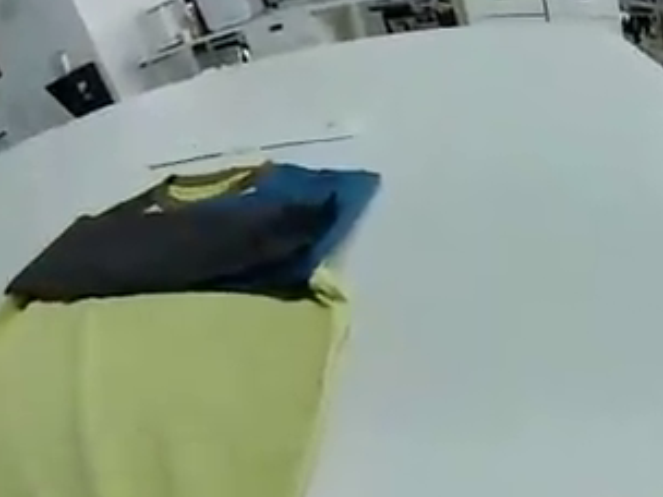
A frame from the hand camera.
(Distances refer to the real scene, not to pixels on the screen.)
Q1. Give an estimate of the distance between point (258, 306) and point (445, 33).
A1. 80.9 centimeters.

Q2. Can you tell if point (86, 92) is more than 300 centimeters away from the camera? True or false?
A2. False.

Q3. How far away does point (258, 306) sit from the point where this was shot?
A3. 28.2 centimeters.

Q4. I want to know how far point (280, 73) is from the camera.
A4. 87.0 centimeters.

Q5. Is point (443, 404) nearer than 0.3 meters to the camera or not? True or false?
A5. True.

